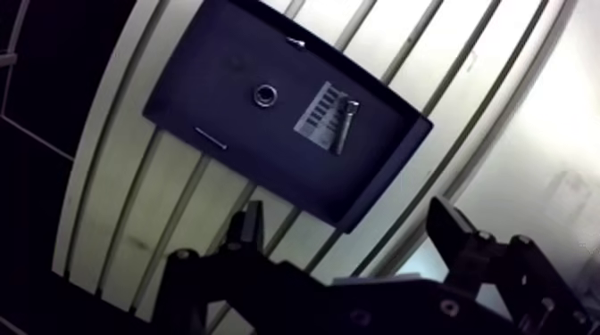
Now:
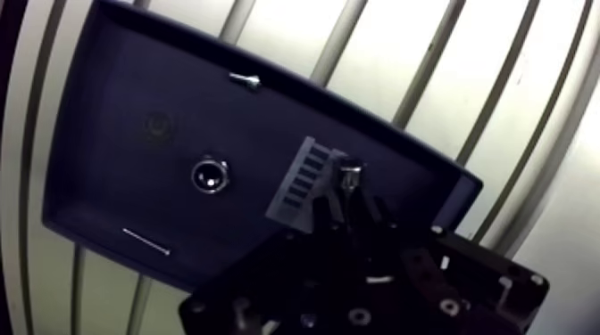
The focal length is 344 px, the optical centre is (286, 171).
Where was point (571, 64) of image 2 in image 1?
[514, 64]
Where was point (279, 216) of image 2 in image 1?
[302, 131]
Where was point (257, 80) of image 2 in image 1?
[303, 43]
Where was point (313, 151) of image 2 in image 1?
[329, 91]
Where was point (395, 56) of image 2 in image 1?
[386, 42]
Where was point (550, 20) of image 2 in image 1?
[498, 31]
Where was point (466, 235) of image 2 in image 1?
[425, 172]
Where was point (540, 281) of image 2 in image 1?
on the gripper
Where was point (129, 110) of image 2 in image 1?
[219, 49]
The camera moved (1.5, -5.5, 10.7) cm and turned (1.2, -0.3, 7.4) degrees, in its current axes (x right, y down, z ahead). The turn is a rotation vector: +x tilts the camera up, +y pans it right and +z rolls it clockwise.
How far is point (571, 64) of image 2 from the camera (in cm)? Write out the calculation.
In image 1: (514, 64)
Lens distortion: too large to triangulate
Estimated depth ≈ 16.8 cm
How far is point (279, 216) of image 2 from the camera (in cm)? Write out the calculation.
In image 1: (302, 131)
Lens distortion: small
Without the rotation = (302, 131) rotated by (-1.2, 0.3, -7.4) degrees = (299, 136)
Parallax in y = 136 − 216 = -80 px
Pixels from centre = 136 − 171 = -35 px
Depth = (focal length × move down − pixels from centre × move ahead) / parallax = (344 × (-5.5) − (-35) × 10.7) / (-80) = (-1892 − (-374.5)) / (-80) = -1517.5 / (-80) = 19.0 cm
